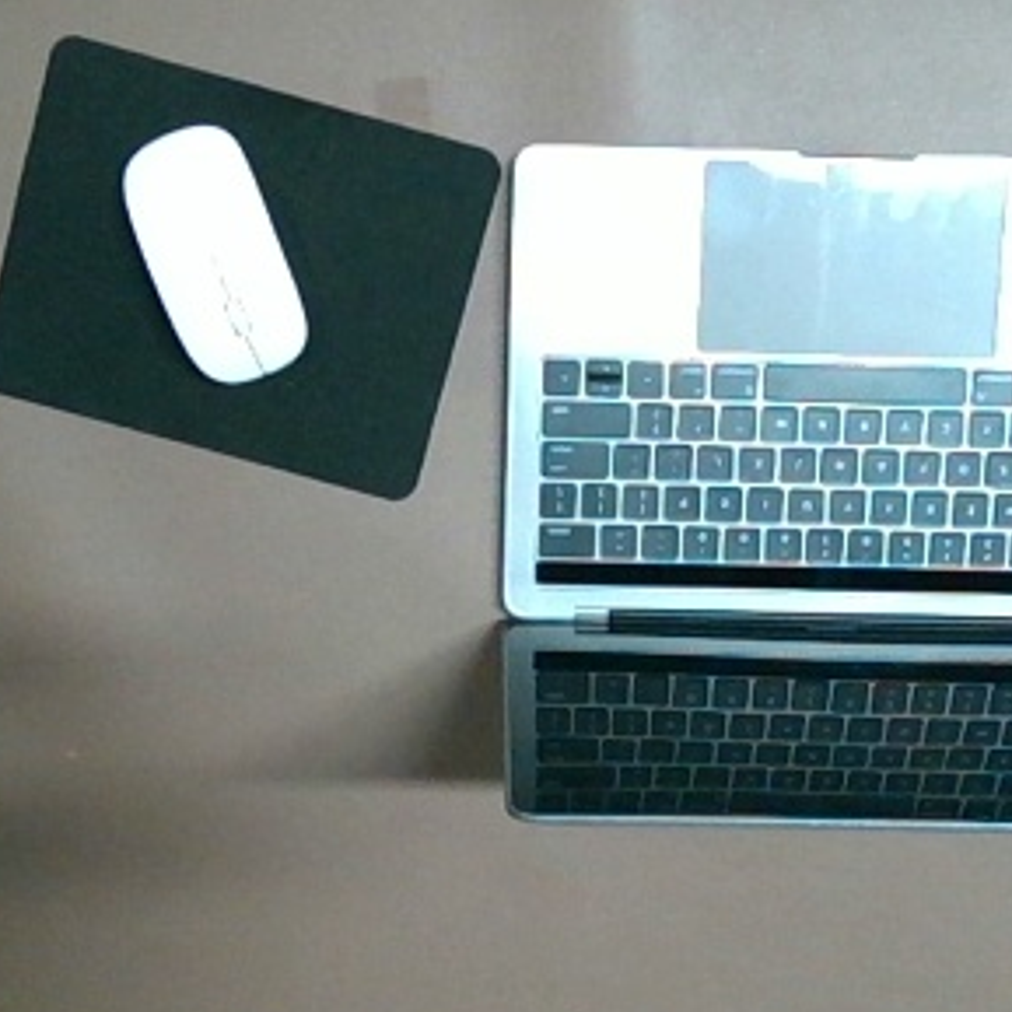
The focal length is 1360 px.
[INFO] real length of the white mouse (meters): 0.112
[INFO] sensor-to-white mouse distance (meters): 0.589
[INFO] the white mouse width estimate (meters): 0.058
